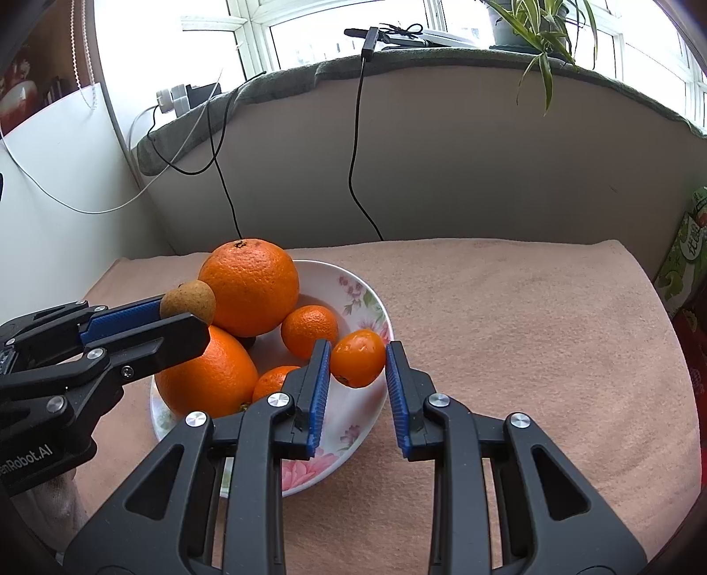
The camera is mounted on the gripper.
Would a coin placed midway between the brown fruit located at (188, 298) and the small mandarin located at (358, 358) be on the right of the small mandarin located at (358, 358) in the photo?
no

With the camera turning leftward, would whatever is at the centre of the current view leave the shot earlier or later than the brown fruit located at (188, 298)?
earlier

